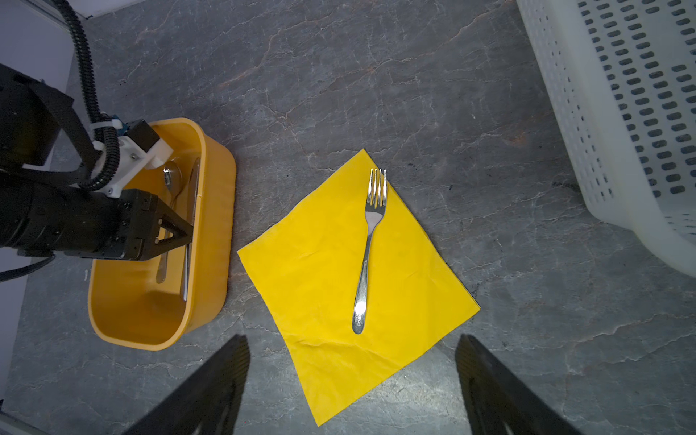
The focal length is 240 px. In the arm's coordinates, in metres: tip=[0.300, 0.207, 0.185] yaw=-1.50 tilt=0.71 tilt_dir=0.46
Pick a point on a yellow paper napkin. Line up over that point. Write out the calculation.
Yellow paper napkin: pixel (303, 260)
Going straight down, the gripper lands at: (398, 290)
Error right in the image ≈ -0.110 m
Error up in the image ≈ 0.028 m
Image right, in the arm's axes = (cos(yaw), sin(yaw)) = (cos(-1.50), sin(-1.50)) = (0.071, -0.997)
Image up, in the arm's axes = (-sin(yaw), cos(yaw)) = (0.997, 0.071)
Move = error right * image right + error up * image up = -0.110 * (0.071, -0.997) + 0.028 * (0.997, 0.071) = (0.020, 0.112) m
New position = tip + move = (0.300, 0.207) + (0.020, 0.112) = (0.320, 0.319) m
Length of the move = sqrt(0.020^2 + 0.112^2) = 0.114 m
Already lined up (within 0.02 m)? 0.114 >= 0.02, so no
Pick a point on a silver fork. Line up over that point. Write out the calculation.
Silver fork: pixel (375, 207)
Going straight down, the gripper lands at: (398, 290)
Error right in the image ≈ -0.022 m
Error up in the image ≈ 0.083 m
Image right, in the arm's axes = (cos(yaw), sin(yaw)) = (cos(-1.50), sin(-1.50)) = (0.071, -0.997)
Image up, in the arm's axes = (-sin(yaw), cos(yaw)) = (0.997, 0.071)
Move = error right * image right + error up * image up = -0.022 * (0.071, -0.997) + 0.083 * (0.997, 0.071) = (0.081, 0.028) m
New position = tip + move = (0.300, 0.207) + (0.081, 0.028) = (0.381, 0.235) m
Length of the move = sqrt(0.081^2 + 0.028^2) = 0.086 m
Already lined up (within 0.02 m)? 0.086 >= 0.02, so no
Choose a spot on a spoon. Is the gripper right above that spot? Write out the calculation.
Spoon: pixel (172, 173)
Going straight down, the gripper lands at: (398, 290)
Error right in the image ≈ -0.317 m
Error up in the image ≈ 0.144 m
Image right, in the arm's axes = (cos(yaw), sin(yaw)) = (cos(-1.50), sin(-1.50)) = (0.071, -0.997)
Image up, in the arm's axes = (-sin(yaw), cos(yaw)) = (0.997, 0.071)
Move = error right * image right + error up * image up = -0.317 * (0.071, -0.997) + 0.144 * (0.997, 0.071) = (0.121, 0.326) m
New position = tip + move = (0.300, 0.207) + (0.121, 0.326) = (0.421, 0.533) m
Length of the move = sqrt(0.121^2 + 0.326^2) = 0.348 m
Lined up (within 0.02 m)? 0.348 >= 0.02, so no
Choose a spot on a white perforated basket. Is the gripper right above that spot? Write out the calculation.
White perforated basket: pixel (614, 50)
Going straight down, the gripper lands at: (398, 290)
Error right in the image ≈ 0.206 m
Error up in the image ≈ 0.207 m
Image right, in the arm's axes = (cos(yaw), sin(yaw)) = (cos(-1.50), sin(-1.50)) = (0.071, -0.997)
Image up, in the arm's axes = (-sin(yaw), cos(yaw)) = (0.997, 0.071)
Move = error right * image right + error up * image up = 0.206 * (0.071, -0.997) + 0.207 * (0.997, 0.071) = (0.221, -0.191) m
New position = tip + move = (0.300, 0.207) + (0.221, -0.191) = (0.521, 0.016) m
Length of the move = sqrt(0.221^2 + (-0.191)^2) = 0.292 m
Lined up (within 0.02 m)? 0.292 >= 0.02, so no
